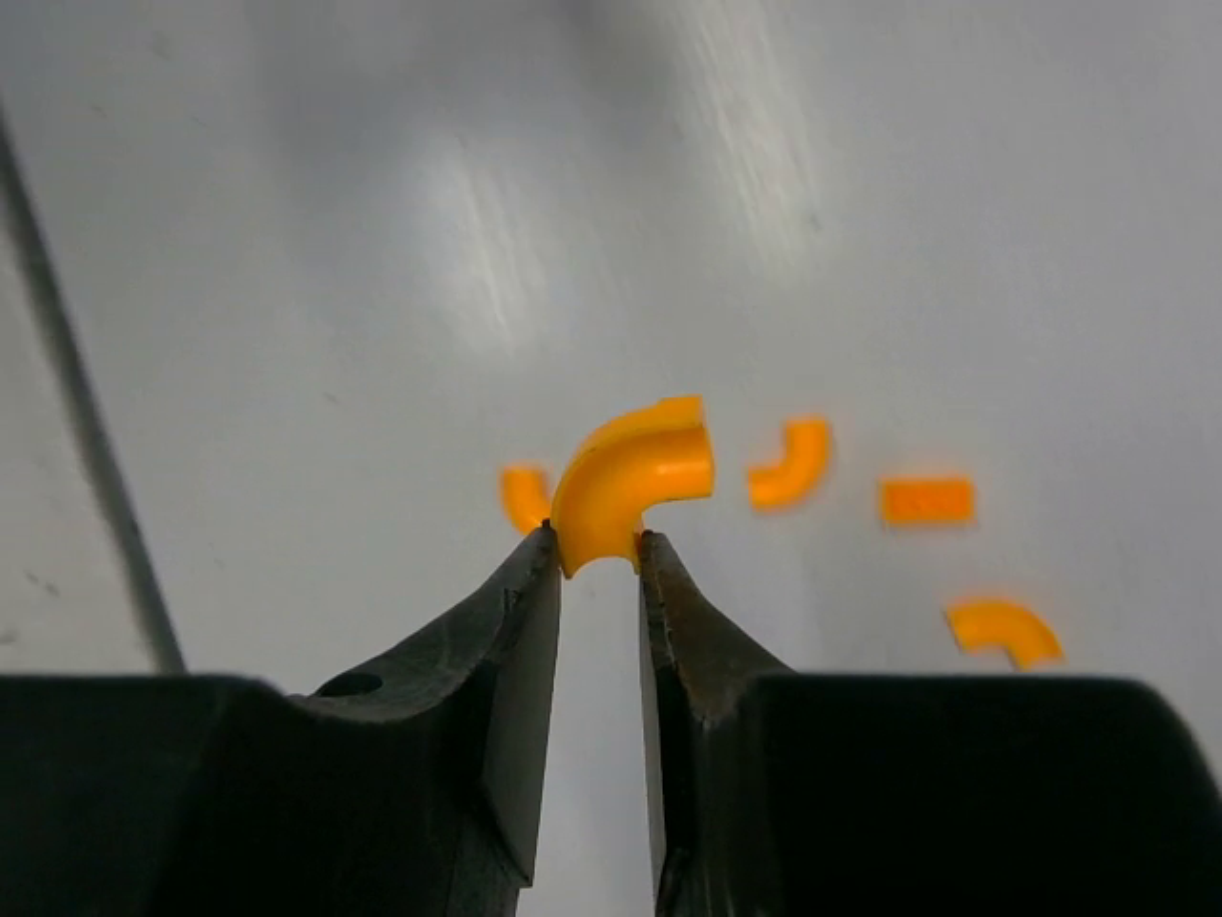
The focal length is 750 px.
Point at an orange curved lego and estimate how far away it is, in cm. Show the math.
Position in the image: (642, 459)
Endpoints: (552, 504), (712, 469)
Size in the image = √((712 − 552)² + (504 − 469)²) = 164 px
True size ≈ 3.0 cm
Distance from the camera = focal length × true size ÷ size in the image = 750 × 3.0 ÷ 164 = 13.7 cm
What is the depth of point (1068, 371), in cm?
27.0
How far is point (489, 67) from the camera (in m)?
0.292
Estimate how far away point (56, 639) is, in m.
0.345
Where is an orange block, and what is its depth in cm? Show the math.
Position in the image: (909, 501)
Endpoints: (881, 502), (974, 499)
Size in the image = √((974 − 881)² + (502 − 499)²) = 93 px
True size ≈ 3.3 cm
Distance from the camera = focal length × true size ÷ size in the image = 750 × 3.3 ÷ 93 = 26.6 cm
